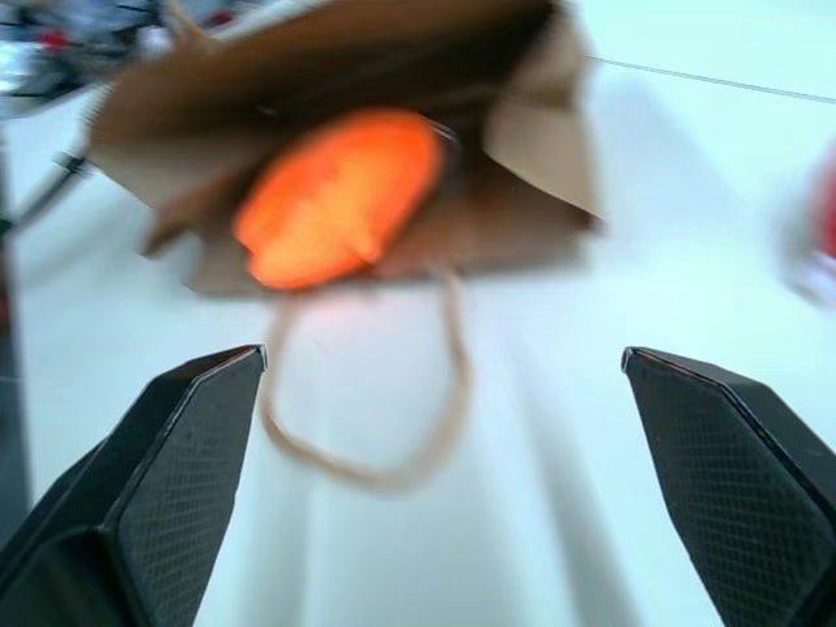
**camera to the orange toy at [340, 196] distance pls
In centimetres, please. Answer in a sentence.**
The camera sees the orange toy at [340, 196] at a depth of 23.1 centimetres.

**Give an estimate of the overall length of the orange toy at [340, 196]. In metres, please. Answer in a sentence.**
The estimated length of the orange toy at [340, 196] is 0.112 metres.

